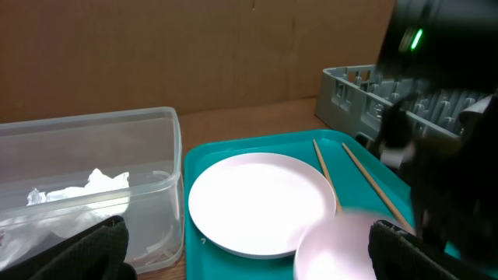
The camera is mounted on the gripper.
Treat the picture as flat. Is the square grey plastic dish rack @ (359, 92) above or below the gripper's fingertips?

above

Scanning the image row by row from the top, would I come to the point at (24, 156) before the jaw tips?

yes

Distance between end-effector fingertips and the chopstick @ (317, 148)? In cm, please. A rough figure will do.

approximately 38 centimetres

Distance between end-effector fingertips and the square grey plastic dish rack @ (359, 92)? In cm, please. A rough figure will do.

approximately 42 centimetres

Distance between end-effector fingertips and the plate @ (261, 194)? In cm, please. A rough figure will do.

approximately 26 centimetres

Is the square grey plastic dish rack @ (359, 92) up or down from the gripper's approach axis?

down

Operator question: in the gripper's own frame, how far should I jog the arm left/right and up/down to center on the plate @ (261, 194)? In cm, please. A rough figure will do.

right: 2 centimetres, down: 15 centimetres

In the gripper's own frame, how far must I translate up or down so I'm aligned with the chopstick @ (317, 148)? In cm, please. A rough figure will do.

down: 14 centimetres

